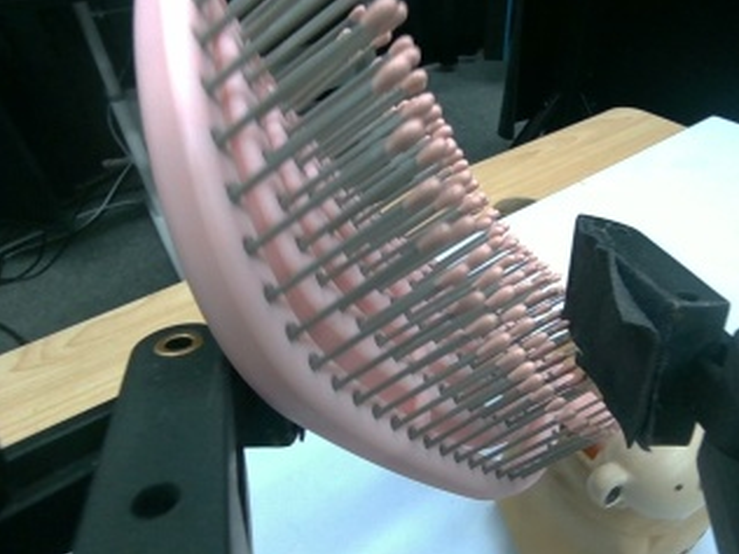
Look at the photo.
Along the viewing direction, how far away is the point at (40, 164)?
Approximately 131.1 cm.
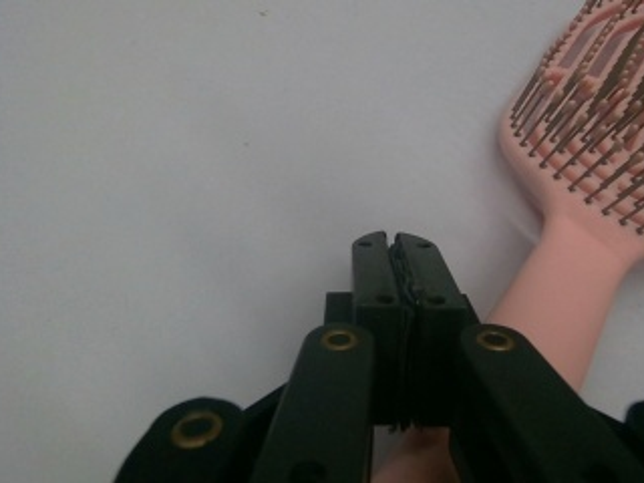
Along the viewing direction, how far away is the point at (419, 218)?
Approximately 12.3 cm.
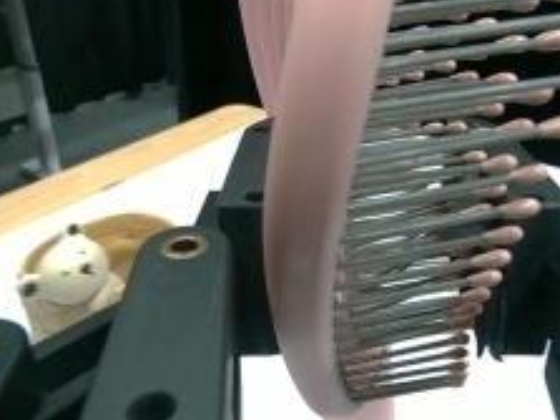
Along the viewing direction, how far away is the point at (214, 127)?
Approximately 66.3 cm.
